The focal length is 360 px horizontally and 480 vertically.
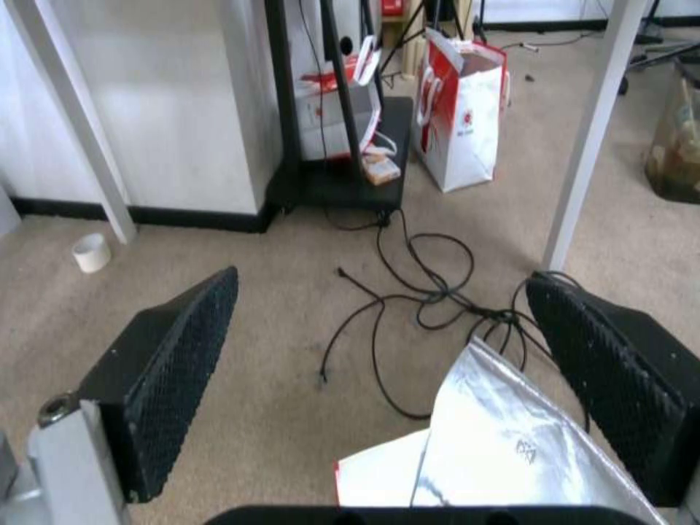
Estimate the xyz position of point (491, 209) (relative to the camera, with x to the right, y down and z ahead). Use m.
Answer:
(0.433, -0.124, 1.106)

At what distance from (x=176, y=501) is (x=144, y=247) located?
66.9cm

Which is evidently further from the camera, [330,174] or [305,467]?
[330,174]

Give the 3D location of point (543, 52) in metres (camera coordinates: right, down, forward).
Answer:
(1.149, -0.951, 2.125)

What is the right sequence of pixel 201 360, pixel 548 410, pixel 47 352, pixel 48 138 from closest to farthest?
pixel 201 360 → pixel 548 410 → pixel 47 352 → pixel 48 138

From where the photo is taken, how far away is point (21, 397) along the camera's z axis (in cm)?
74.9

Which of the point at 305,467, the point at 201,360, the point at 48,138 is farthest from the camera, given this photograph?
the point at 48,138

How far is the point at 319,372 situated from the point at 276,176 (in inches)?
22.53

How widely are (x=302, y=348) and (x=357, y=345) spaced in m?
0.124

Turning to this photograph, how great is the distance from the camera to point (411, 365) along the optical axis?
748 mm

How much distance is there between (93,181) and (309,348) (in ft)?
2.424

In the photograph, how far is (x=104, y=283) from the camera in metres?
0.972

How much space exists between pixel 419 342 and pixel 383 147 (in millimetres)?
589

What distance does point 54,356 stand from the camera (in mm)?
817

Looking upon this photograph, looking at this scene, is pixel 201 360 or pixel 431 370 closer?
pixel 201 360

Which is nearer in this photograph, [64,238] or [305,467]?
[305,467]

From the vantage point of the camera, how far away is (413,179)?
1238 millimetres

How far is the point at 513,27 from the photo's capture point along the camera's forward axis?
8.059 ft

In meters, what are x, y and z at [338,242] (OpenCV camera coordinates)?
(-0.042, -0.043, 1.026)

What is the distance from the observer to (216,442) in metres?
0.658

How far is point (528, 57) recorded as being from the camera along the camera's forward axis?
81.62 inches

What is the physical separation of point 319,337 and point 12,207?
3.791 ft

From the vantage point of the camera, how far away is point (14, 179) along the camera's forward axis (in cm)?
115.7
